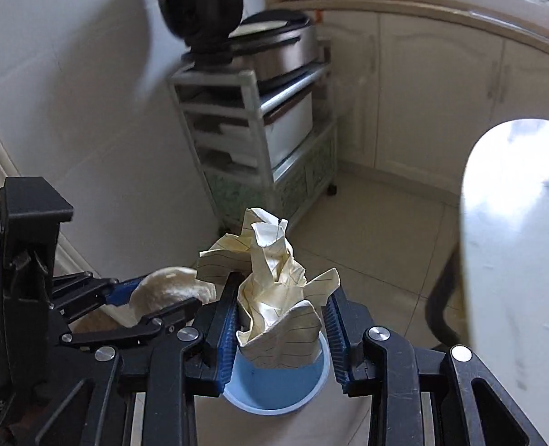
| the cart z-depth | 67.2 cm |
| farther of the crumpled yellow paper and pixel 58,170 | pixel 58,170 |
